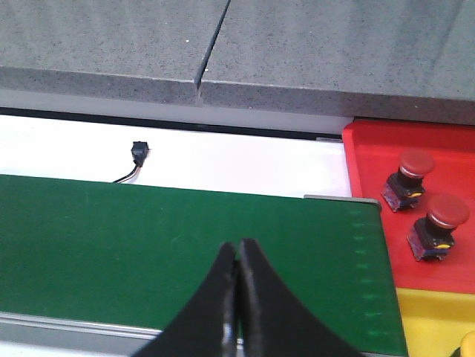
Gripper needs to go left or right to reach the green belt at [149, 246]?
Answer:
Easy: left.
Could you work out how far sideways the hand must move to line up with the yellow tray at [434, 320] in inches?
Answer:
That's 7.5 in right.
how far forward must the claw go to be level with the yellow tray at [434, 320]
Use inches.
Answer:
Estimated 7.5 in.
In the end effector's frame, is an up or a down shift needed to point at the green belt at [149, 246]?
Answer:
Shift down.
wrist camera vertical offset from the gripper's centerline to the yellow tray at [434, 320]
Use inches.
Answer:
Should be 7.6 in down.
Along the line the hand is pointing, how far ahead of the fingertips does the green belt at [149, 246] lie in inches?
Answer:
7.8 in ahead.
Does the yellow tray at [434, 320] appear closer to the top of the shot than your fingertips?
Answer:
No.
